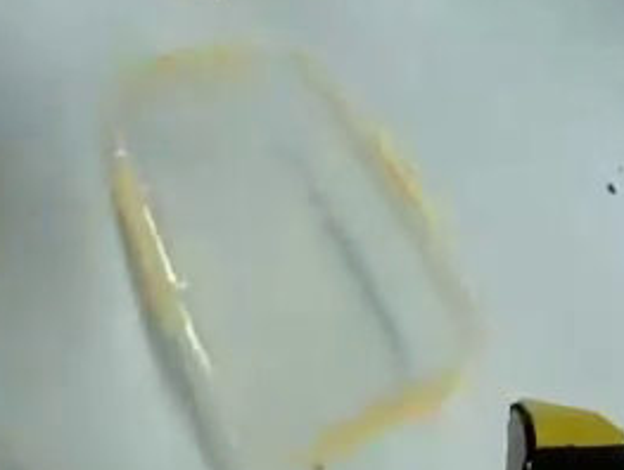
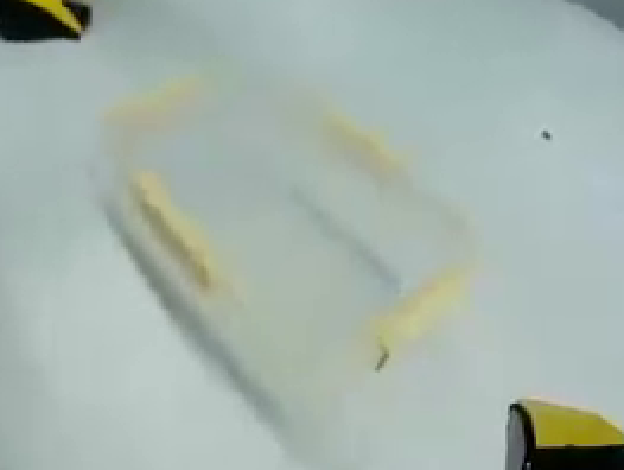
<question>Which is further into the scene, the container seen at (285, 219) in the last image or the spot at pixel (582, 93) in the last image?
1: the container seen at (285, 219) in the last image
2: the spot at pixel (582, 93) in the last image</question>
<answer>2</answer>
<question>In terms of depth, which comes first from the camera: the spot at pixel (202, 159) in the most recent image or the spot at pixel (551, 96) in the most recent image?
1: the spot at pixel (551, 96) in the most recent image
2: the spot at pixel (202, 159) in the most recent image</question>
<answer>2</answer>
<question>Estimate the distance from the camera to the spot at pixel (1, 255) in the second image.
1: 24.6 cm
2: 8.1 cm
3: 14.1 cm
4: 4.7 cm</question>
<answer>1</answer>
